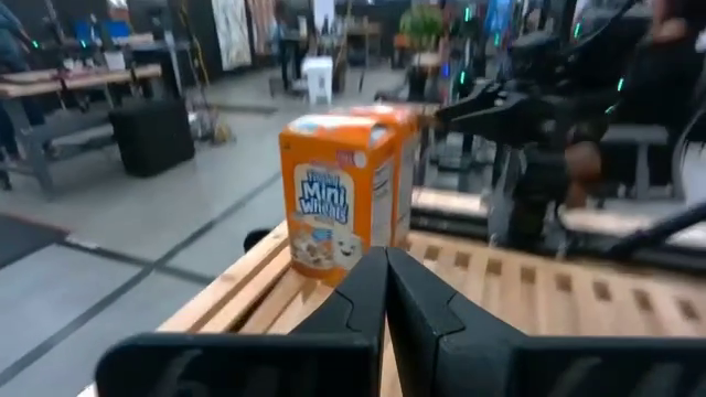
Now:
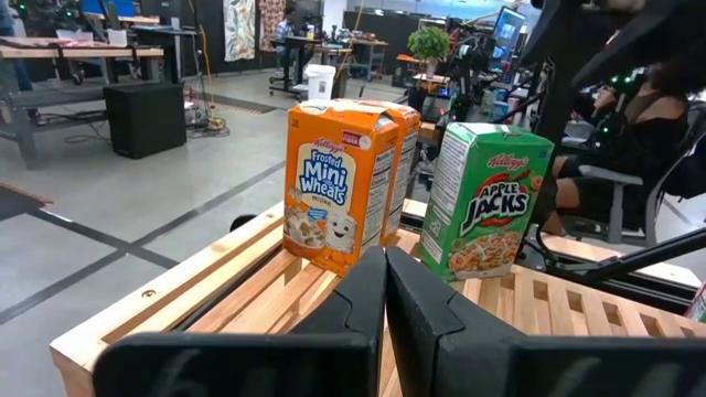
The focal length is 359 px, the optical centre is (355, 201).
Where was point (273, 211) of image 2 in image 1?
[279, 231]
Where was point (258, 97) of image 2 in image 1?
[260, 100]
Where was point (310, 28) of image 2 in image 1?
[302, 25]
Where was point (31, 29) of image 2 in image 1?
[33, 61]
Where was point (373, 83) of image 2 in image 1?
[373, 67]
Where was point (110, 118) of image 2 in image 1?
[119, 142]
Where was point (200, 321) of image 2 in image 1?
hidden
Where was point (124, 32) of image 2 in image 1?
[120, 55]
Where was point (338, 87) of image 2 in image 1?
[337, 79]
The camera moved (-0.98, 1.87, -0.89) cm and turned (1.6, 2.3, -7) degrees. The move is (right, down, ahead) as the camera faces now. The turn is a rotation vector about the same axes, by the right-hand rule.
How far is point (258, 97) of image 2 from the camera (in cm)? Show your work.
Same point in image 1: (260, 100)
Lens distortion: small
Without the rotation = (260, 100) rotated by (-1.6, -2.3, 7) degrees = (258, 98)
Shift in y = 98 - 97 = 1 px, too small to triangulate
Depth by eye ≈ 532.6 cm
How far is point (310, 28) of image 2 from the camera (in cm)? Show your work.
Same point in image 1: (302, 25)
Lens distortion: small
Without the rotation = (302, 25) rotated by (-1.6, -2.3, 7) degrees = (309, 30)
Shift in y = 30 - 28 = 2 px, too small to triangulate
Depth by eye ≈ 509.3 cm
